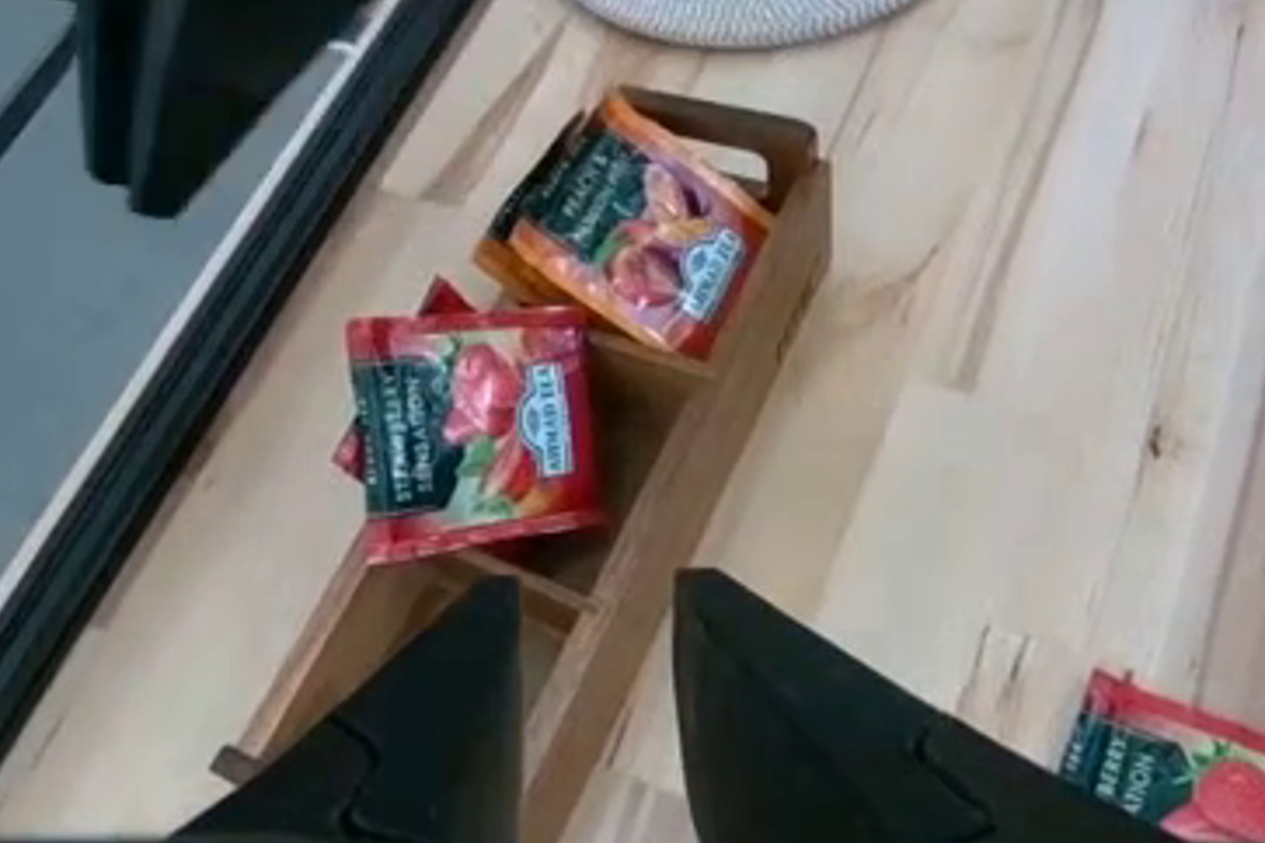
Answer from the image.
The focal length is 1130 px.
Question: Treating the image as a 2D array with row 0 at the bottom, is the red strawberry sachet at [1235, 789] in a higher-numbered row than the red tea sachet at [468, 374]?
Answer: no

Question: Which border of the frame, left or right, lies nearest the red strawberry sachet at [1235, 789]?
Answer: right

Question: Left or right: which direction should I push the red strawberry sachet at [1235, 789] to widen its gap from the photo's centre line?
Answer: right

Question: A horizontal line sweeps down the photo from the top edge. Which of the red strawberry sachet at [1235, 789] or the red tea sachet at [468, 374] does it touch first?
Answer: the red tea sachet

